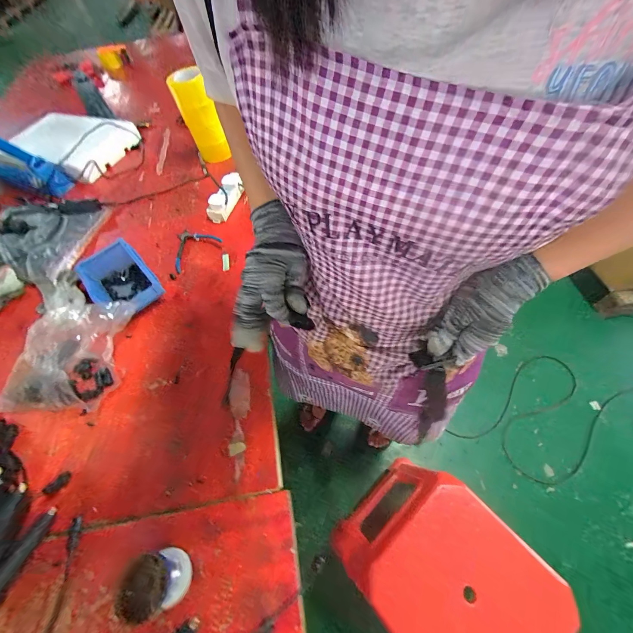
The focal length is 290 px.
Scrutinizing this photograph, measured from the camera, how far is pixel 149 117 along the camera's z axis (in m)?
1.198

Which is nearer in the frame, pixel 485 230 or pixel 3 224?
pixel 485 230

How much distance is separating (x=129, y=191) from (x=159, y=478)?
859 mm

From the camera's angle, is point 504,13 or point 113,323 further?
point 113,323

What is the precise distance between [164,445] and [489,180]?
595 mm

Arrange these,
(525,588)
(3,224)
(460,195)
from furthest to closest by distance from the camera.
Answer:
(3,224), (525,588), (460,195)

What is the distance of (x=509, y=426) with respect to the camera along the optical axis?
1.179 metres

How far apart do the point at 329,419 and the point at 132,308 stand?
87.8 cm

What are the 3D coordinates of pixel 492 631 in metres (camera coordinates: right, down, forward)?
(0.312, 0.559, 0.505)

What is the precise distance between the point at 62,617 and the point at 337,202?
0.647 metres

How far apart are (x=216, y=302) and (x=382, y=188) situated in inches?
21.31

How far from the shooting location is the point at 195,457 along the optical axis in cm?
51.0

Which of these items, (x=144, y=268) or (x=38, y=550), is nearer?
(x=38, y=550)

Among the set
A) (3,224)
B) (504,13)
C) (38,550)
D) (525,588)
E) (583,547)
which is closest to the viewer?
(504,13)

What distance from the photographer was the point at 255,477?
0.477 m

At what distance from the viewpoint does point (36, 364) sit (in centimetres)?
48.5

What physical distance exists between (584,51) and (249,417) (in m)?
0.550

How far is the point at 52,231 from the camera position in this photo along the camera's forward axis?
0.775 meters

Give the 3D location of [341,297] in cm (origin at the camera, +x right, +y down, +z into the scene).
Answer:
(2.7, -2.1, 30.6)

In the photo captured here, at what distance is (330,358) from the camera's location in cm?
39.6

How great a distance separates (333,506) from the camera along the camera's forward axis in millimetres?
1037

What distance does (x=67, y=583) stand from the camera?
0.412 m

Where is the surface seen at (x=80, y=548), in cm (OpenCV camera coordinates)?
(-36.0, 35.5, 43.5)
